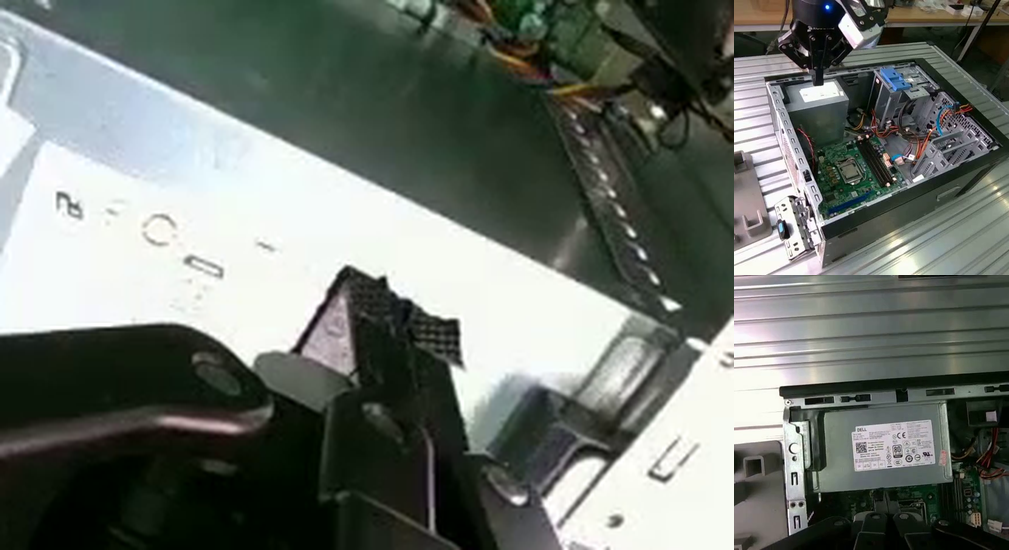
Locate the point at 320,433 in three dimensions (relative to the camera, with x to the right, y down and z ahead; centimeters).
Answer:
(-0.5, 1.7, 11.9)

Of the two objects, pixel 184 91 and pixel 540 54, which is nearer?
pixel 184 91

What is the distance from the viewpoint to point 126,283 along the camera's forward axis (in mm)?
213

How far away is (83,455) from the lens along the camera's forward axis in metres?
0.095

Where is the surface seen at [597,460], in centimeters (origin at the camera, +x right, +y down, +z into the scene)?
(4.4, 3.6, 21.7)

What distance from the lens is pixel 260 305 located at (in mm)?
215

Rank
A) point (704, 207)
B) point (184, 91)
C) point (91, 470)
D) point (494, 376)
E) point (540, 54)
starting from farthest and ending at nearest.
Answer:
point (540, 54)
point (704, 207)
point (494, 376)
point (184, 91)
point (91, 470)

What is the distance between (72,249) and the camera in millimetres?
210

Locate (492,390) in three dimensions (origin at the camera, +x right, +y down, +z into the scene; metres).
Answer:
(0.025, 0.023, 0.224)

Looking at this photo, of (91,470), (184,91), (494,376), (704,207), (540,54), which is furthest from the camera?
(540,54)

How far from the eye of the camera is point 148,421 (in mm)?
100

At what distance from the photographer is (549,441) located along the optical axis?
22.1 cm

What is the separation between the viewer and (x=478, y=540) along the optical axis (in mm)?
113

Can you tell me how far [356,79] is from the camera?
259mm

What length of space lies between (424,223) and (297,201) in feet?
0.077

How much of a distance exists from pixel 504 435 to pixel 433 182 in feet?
0.173

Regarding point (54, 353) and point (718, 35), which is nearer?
point (54, 353)

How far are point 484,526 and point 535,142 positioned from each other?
0.183 m

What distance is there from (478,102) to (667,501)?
0.392ft

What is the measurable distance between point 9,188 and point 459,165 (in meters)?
0.092

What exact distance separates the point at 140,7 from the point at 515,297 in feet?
0.308

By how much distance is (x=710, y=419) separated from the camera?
0.688 ft

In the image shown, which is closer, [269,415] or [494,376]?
[269,415]
